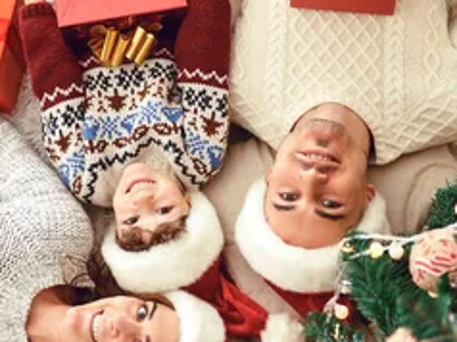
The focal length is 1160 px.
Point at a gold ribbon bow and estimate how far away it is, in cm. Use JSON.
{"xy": [123, 43], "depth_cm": 190.4}
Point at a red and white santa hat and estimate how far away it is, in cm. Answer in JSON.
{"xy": [292, 269], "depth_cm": 177.7}
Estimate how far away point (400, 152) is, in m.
1.912
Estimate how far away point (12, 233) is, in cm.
185.2
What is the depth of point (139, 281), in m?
1.837
